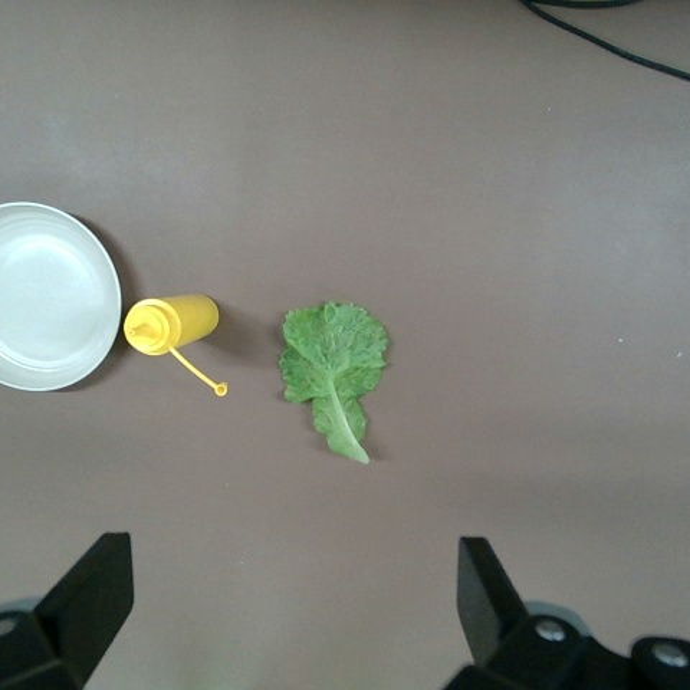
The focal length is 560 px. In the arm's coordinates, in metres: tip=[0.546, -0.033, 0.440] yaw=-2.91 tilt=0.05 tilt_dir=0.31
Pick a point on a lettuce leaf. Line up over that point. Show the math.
Lettuce leaf: pixel (334, 360)
Going straight down, the gripper lands at: (342, 355)
Gap right in the image ~ -0.008 m
Gap up in the image ~ -0.004 m
Image right, in the arm's axes = (cos(yaw), sin(yaw)) = (cos(-2.91), sin(-2.91)) = (-0.973, -0.230)
Image up, in the arm's axes = (-sin(yaw), cos(yaw)) = (0.230, -0.973)
Move = gap right * image right + gap up * image up = -0.008 * (-0.973, -0.230) + (-0.004) * (0.230, -0.973) = (0.007, 0.006) m
Target = tip + move = (0.546, -0.033) + (0.007, 0.006) = (0.553, -0.027) m
Length of the move = sqrt(0.007**2 + 0.006**2) = 0.009 m
Lined up before moving (within 0.02 m)? 0.009 < 0.02, so yes
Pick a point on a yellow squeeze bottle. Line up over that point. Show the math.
Yellow squeeze bottle: pixel (171, 324)
Going straight down, the gripper lands at: (342, 355)
Gap right in the image ~ -0.142 m
Gap up in the image ~ 0.043 m
Image right, in the arm's axes = (cos(yaw), sin(yaw)) = (cos(-2.91), sin(-2.91)) = (-0.973, -0.230)
Image up, in the arm's axes = (-sin(yaw), cos(yaw)) = (0.230, -0.973)
Move = gap right * image right + gap up * image up = -0.142 * (-0.973, -0.230) + 0.043 * (0.230, -0.973) = (0.148, -0.009) m
Target = tip + move = (0.546, -0.033) + (0.148, -0.009) = (0.694, -0.042) m
Length of the move = sqrt(0.148**2 + (-0.009)**2) = 0.148 m
Lined up before moving (within 0.02 m)? 0.148 >= 0.02, so no
